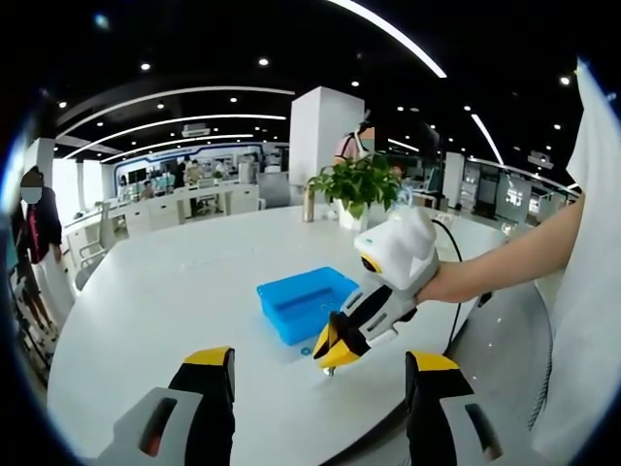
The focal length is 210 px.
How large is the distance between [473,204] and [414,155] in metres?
2.453

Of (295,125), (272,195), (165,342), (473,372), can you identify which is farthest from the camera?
(295,125)

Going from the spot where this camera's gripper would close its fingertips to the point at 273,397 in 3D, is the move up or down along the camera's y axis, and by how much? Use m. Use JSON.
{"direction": "down", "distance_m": 0.132}

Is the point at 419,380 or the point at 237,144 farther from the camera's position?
the point at 237,144

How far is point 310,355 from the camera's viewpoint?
28.7 cm

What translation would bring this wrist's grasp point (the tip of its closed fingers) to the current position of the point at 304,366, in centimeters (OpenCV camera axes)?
(-3.1, 10.9, 15.2)

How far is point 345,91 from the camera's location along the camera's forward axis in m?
2.640

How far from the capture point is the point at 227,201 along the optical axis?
8.890 ft

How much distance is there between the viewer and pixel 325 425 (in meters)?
0.180

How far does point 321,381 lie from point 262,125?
5.639 metres

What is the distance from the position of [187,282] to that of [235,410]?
374mm

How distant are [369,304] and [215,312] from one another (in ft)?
1.000

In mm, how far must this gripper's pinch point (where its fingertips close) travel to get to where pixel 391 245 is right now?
110

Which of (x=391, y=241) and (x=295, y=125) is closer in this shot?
(x=391, y=241)

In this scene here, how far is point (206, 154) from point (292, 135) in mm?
2672

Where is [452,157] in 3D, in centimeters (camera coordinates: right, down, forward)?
(401.4, -293.2, 491.7)

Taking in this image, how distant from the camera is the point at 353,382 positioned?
242 mm

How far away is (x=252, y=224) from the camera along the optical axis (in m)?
0.927

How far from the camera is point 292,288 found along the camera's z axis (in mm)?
402

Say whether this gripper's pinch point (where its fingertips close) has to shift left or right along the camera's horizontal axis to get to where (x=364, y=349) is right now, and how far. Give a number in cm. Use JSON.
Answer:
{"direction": "right", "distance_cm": 4.3}

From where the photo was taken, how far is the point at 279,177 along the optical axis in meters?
2.764

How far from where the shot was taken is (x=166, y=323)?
0.303 metres

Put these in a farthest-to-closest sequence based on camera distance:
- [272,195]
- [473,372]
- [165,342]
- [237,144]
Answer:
1. [237,144]
2. [272,195]
3. [165,342]
4. [473,372]

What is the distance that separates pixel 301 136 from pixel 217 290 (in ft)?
10.923

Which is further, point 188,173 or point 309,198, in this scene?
point 188,173

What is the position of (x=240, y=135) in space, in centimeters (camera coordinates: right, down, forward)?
(-217.7, -307.7, 442.8)

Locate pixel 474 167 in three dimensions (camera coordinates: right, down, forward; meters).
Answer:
(4.703, -2.631, 4.643)
